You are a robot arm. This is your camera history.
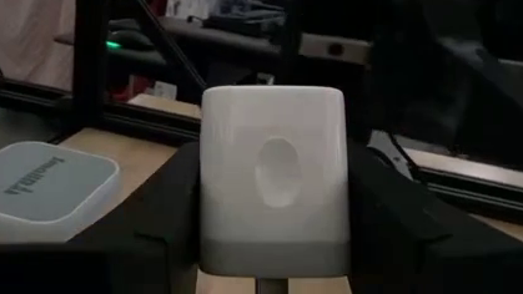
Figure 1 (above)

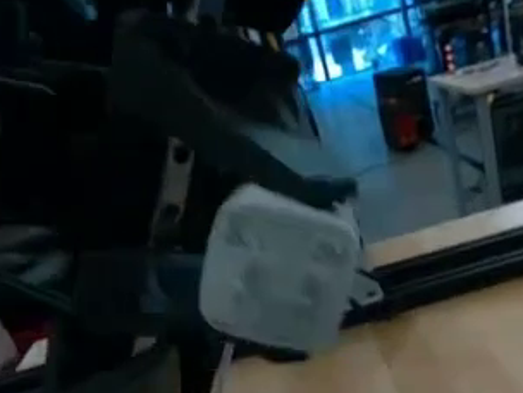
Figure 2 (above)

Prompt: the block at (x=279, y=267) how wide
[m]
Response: 0.033 m

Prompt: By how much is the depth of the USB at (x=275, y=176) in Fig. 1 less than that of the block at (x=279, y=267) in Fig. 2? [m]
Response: 0.040 m

